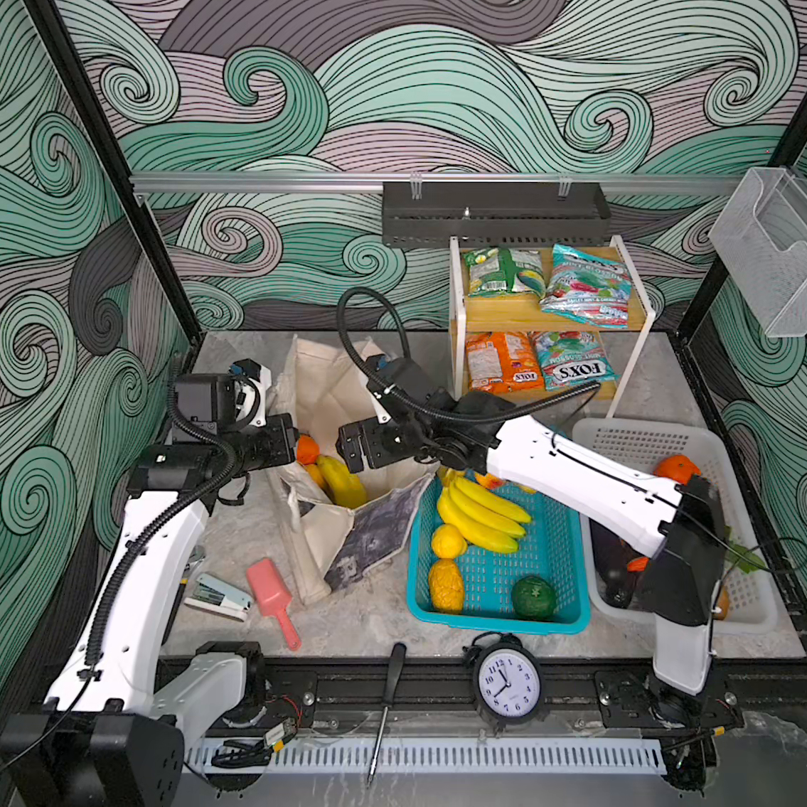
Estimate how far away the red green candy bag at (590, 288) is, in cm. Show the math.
Edge pixels: (551, 279), (628, 296)
True size ~ 11.6 cm
Size in pixels = sqrt((628 - 551)**2 + (296 - 279)**2) = 79 px
Focal length ~ 520 px
Distance from the camera = focal length * true size / size in pixels = 520 * 11.6 / 79 = 76.4 cm
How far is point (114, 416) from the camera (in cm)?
96.5
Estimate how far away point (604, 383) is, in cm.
92.0
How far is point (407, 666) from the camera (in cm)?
78.1
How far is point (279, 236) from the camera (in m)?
1.084
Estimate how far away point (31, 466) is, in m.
0.761
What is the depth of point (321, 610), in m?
0.837
